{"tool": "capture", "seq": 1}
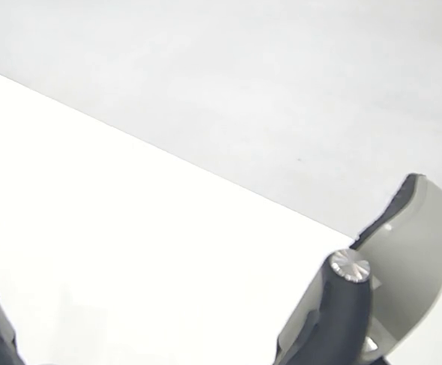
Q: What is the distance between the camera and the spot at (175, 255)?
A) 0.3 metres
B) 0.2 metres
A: A) 0.3 metres
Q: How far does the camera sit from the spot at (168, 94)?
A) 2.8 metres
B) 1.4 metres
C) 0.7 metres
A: B) 1.4 metres
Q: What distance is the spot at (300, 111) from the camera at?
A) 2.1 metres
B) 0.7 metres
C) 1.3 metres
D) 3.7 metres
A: C) 1.3 metres
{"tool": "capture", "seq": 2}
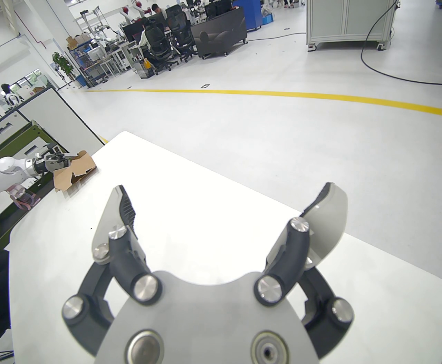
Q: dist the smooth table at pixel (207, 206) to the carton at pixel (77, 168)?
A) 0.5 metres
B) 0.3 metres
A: A) 0.5 metres
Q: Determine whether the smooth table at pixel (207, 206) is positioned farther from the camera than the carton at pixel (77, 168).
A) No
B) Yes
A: A) No
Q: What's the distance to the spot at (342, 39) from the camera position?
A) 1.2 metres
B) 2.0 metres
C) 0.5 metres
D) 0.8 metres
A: B) 2.0 metres
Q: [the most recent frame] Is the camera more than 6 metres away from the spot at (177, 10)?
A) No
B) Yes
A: A) No
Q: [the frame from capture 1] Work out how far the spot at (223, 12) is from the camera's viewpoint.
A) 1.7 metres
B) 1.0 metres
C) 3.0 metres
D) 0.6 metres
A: A) 1.7 metres
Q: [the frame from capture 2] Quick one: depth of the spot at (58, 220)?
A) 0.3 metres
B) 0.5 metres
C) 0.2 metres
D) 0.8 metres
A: B) 0.5 metres
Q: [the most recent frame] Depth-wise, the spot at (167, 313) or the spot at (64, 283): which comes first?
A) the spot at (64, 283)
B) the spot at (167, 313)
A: B) the spot at (167, 313)
